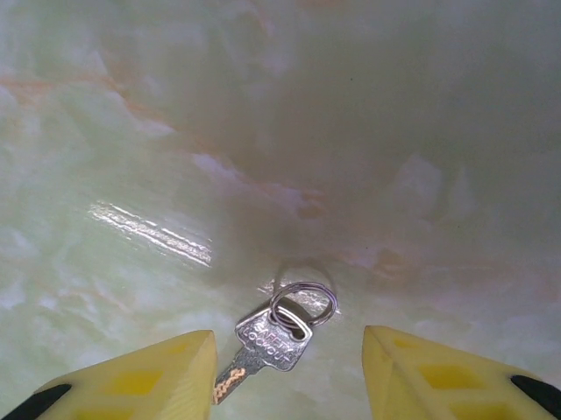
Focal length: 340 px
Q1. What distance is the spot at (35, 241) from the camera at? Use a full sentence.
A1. Measured from the camera, the spot at (35, 241) is 0.115 m away.

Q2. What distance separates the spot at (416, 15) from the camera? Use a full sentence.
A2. Seen from the camera, the spot at (416, 15) lies at a depth of 0.086 m.

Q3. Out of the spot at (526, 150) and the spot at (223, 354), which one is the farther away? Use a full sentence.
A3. Between the spot at (526, 150) and the spot at (223, 354), the one lying at greater depth is the spot at (223, 354).

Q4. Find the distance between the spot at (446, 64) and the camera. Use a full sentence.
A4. Measured from the camera, the spot at (446, 64) is 0.088 m away.

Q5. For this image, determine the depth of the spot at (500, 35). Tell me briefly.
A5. The spot at (500, 35) is at a depth of 0.085 m.

